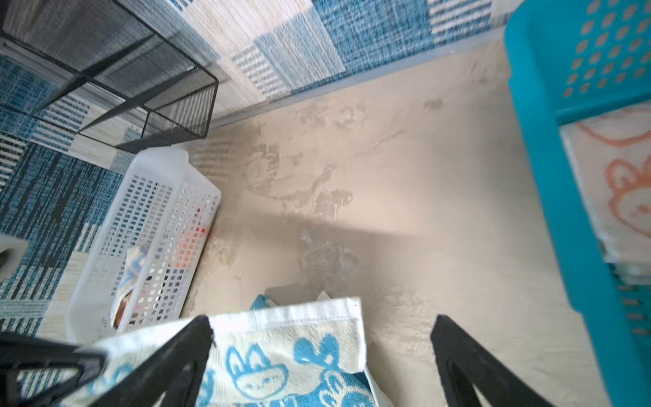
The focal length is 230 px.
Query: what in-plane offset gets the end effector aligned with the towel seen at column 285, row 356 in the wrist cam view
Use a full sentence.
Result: Lining up the fingers on the towel seen at column 285, row 356 means moving them 0.028 metres left and 0.106 metres down.
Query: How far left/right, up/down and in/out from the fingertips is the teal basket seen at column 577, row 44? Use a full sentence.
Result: The arm brings its fingertips to the teal basket seen at column 577, row 44 by translating the gripper 0.202 metres right, 0.109 metres up and 0.147 metres forward.
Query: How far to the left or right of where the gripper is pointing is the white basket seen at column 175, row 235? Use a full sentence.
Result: The lateral shift required before the jaws line up with the white basket seen at column 175, row 235 is 0.243 metres left.
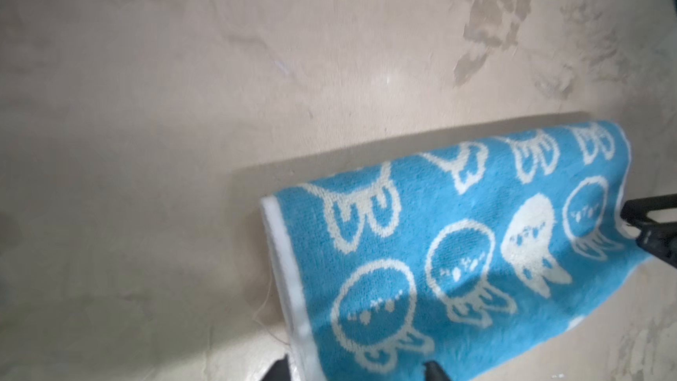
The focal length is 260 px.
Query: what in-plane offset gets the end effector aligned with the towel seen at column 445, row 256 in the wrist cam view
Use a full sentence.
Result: Lining up the fingers on the towel means moving them 0.052 metres right and 0.006 metres up.
